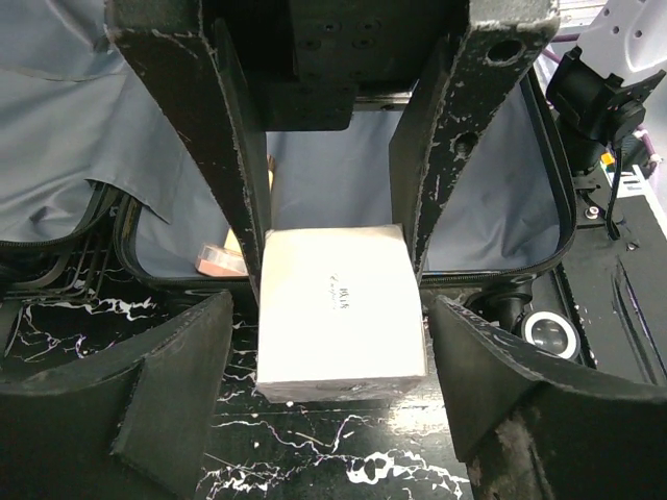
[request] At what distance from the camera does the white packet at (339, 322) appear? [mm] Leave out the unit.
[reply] 136
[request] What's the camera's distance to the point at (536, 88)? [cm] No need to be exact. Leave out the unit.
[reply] 41
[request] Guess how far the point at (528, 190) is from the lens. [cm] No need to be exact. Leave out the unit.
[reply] 40
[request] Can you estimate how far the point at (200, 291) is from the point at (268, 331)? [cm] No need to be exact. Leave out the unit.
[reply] 24
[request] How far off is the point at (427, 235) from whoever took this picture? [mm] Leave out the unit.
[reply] 147
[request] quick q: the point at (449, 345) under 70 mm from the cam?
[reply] no
